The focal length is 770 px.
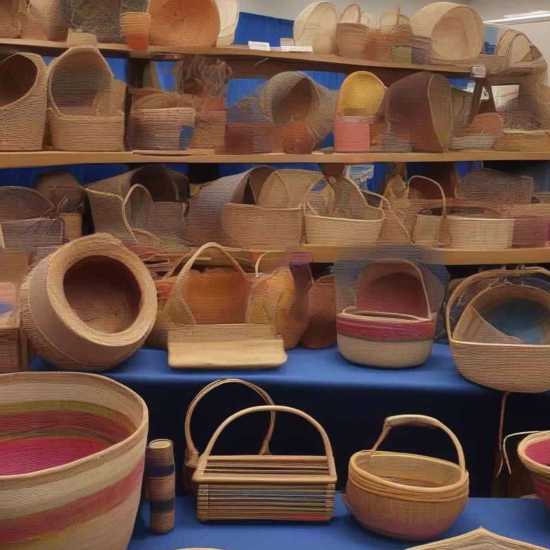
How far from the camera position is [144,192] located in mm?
3593

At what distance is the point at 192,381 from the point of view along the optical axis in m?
2.31

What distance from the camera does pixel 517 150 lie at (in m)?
3.78

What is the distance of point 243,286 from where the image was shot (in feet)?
8.80

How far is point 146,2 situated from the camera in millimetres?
3836

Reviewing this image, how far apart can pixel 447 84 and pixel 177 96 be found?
123 centimetres

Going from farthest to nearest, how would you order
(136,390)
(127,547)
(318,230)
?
(318,230), (136,390), (127,547)

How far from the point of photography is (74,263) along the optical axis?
7.82 ft

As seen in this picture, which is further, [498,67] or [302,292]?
[498,67]

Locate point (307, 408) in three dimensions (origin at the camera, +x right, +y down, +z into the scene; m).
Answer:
(0.10, 0.42, 2.39)

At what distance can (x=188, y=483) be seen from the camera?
212cm

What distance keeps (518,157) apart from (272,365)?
6.58ft

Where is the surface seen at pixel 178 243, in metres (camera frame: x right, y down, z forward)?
(-0.41, -0.13, 3.27)

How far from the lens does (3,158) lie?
9.27 feet

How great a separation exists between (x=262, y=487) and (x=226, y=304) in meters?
0.87

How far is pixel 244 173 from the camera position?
3169 mm

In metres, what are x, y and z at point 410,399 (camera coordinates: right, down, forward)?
(0.42, 0.39, 2.36)

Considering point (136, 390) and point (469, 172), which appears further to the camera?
point (469, 172)

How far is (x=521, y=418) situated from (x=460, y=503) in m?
0.68

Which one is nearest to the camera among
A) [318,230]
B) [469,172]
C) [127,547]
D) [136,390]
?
[127,547]

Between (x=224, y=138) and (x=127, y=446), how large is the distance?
6.80 ft

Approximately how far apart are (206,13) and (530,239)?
1802 millimetres

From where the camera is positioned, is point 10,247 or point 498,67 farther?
point 498,67
